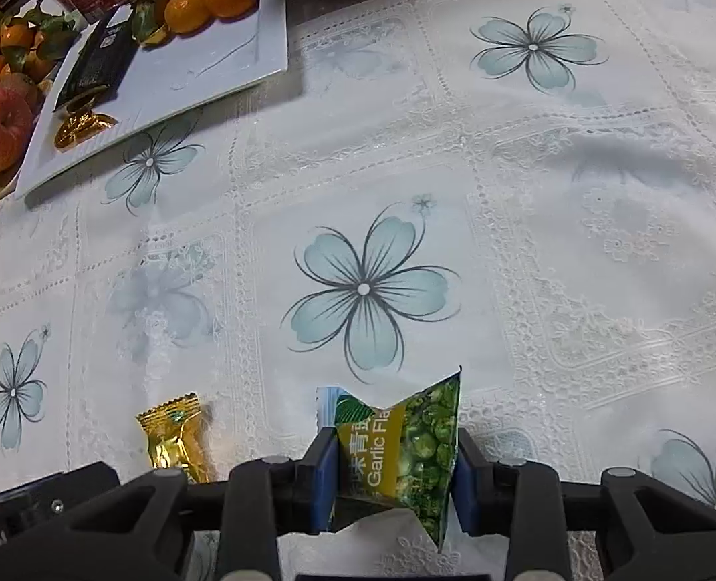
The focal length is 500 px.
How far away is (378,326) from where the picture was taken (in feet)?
0.715

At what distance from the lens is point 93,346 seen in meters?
0.264

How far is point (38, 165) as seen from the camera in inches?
13.33

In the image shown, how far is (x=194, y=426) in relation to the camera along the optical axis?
0.217 metres

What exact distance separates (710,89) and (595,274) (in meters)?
0.146

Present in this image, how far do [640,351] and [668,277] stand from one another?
3.8 cm

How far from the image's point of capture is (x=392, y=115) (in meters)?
0.264

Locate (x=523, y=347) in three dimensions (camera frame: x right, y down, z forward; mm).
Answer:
(68, 23, 195)

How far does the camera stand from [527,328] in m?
0.198

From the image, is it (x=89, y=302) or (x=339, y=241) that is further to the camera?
(x=89, y=302)

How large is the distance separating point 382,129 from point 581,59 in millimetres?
125

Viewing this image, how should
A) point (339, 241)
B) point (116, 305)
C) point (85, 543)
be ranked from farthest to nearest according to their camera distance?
point (116, 305)
point (339, 241)
point (85, 543)

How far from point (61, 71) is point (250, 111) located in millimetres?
264

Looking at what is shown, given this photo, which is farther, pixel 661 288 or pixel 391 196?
pixel 391 196

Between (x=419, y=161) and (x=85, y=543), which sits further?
(x=419, y=161)

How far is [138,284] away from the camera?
0.885ft

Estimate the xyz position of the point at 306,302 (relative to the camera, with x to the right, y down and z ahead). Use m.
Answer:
(-0.024, 0.005, 0.233)

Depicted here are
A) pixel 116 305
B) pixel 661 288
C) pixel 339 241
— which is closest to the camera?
pixel 661 288

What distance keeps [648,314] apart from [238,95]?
0.910ft

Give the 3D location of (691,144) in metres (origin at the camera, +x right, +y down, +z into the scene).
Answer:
(0.167, -0.078, 0.205)

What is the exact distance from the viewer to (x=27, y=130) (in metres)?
0.366

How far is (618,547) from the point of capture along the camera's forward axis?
0.065m

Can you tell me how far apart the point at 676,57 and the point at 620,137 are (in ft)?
0.278
